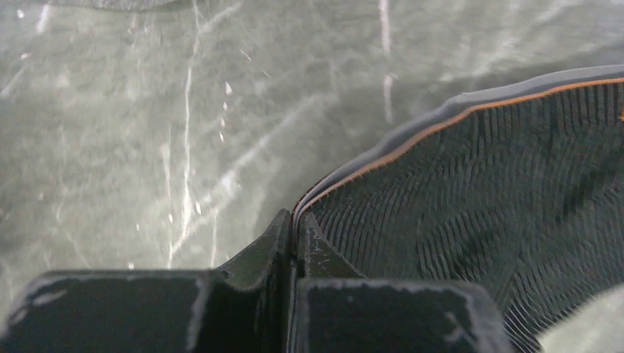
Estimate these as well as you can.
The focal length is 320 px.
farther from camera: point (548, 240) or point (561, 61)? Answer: Point (548, 240).
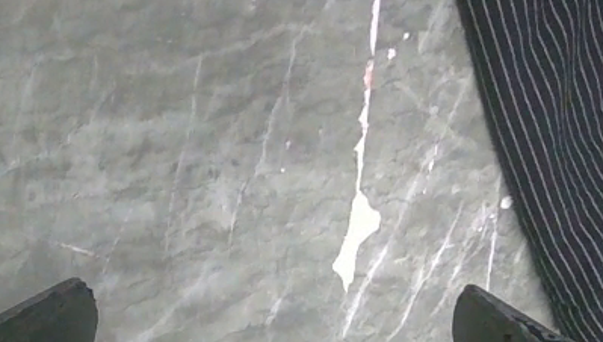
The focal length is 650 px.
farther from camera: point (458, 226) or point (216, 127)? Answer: Point (458, 226).
